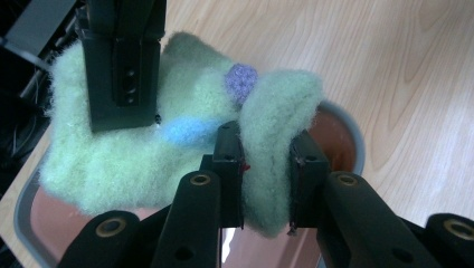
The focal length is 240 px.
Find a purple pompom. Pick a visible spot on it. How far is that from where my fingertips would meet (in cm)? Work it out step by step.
Where the fingertips would meet: pixel (257, 150), depth ≈ 11.4 cm
Purple pompom: pixel (243, 75), depth ≈ 9.5 cm
Forward = object depth - fingertip depth = 9.5 - 11.4 = -1.9 cm
Right of the fingertips ≈ -0.7 cm
Down from the fingertips ≈ -3.0 cm
Distance = √(forward² + right² + down²) = √((-1.9)² + (-0.7)² + (-3.0)²) = 3.6 cm
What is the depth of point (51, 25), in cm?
133.3
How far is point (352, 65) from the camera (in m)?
0.25
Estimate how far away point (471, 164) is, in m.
0.18
